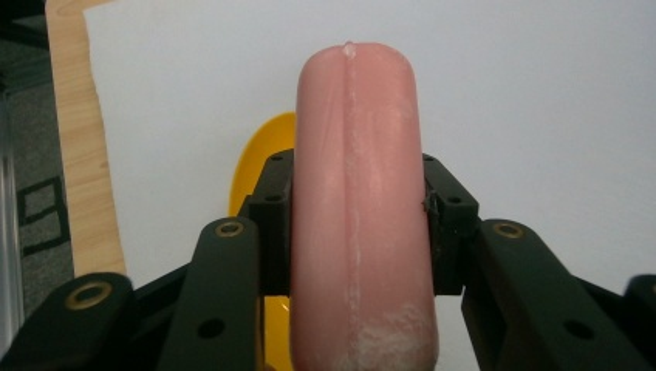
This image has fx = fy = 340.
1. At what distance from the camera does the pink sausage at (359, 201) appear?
About 80 mm.
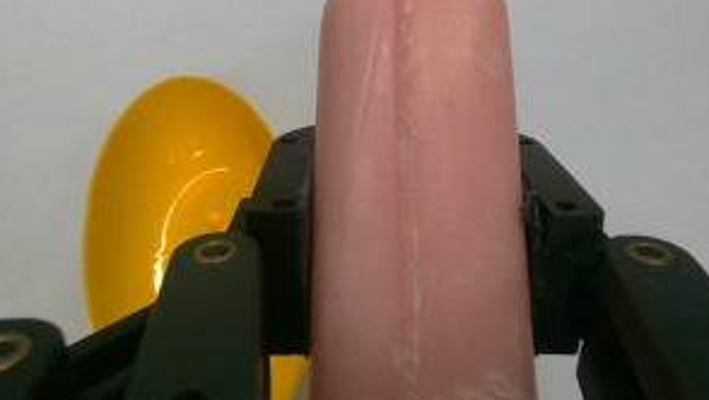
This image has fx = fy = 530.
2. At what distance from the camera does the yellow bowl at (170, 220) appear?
About 204 mm.
